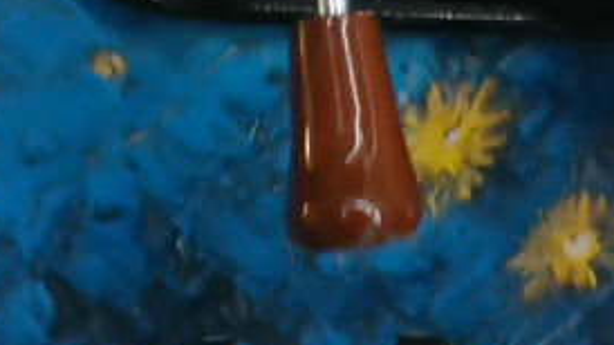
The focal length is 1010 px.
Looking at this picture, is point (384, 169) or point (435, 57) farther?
point (435, 57)

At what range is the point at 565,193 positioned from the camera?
415mm

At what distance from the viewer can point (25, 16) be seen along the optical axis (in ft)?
1.312

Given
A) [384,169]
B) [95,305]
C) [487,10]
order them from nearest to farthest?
1. [384,169]
2. [487,10]
3. [95,305]

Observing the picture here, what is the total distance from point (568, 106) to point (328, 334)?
5.32 inches

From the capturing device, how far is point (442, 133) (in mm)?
410

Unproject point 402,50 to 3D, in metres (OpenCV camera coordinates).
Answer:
(0.038, -0.049, 0.403)

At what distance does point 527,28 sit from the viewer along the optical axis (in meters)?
0.394

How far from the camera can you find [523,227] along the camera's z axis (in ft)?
1.367

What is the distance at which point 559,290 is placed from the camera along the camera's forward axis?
1.384 feet

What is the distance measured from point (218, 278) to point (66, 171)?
0.075 meters

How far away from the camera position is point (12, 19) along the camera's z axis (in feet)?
1.313

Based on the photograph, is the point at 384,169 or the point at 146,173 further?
the point at 146,173

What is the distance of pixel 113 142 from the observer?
1.341 feet

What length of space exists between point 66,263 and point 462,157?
166 millimetres

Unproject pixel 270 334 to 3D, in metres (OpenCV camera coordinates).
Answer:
(-0.015, 0.066, 0.423)

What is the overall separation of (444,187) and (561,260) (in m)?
0.057

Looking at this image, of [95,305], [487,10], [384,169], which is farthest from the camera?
[95,305]

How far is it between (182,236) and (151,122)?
0.048m

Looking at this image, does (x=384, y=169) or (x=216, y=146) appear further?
(x=216, y=146)

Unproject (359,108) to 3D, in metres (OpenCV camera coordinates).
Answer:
(0.015, -0.019, 0.294)

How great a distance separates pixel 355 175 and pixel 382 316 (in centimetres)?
14.8

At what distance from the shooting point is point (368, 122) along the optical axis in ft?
0.961
